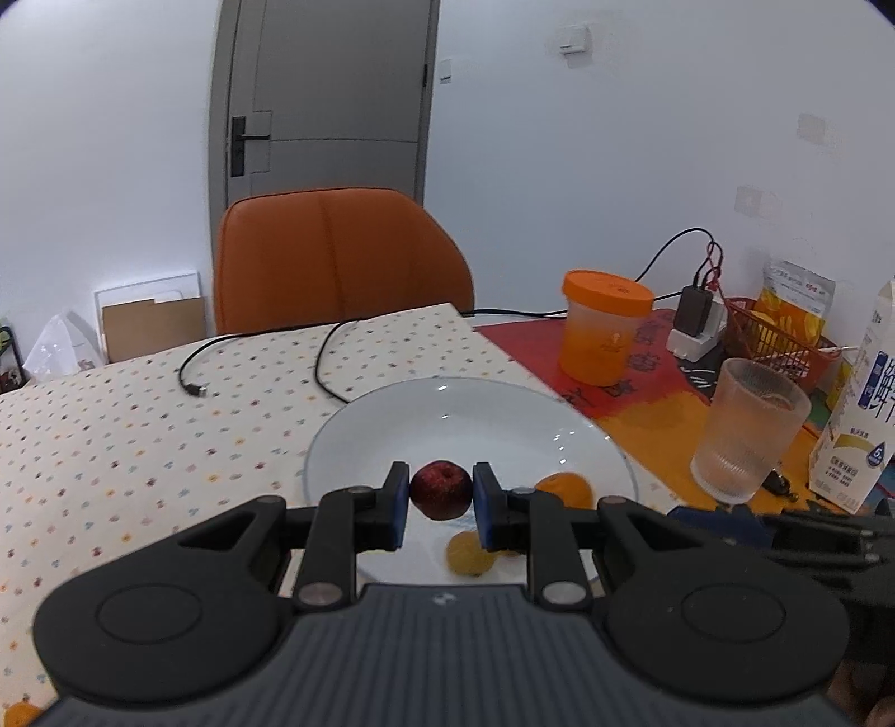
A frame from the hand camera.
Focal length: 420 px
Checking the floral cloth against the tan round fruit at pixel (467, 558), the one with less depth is the tan round fruit.
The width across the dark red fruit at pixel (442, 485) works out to 0.8 inches.
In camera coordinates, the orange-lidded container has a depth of 15.4 inches.
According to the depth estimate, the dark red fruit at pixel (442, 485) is 5.4 inches from the camera.
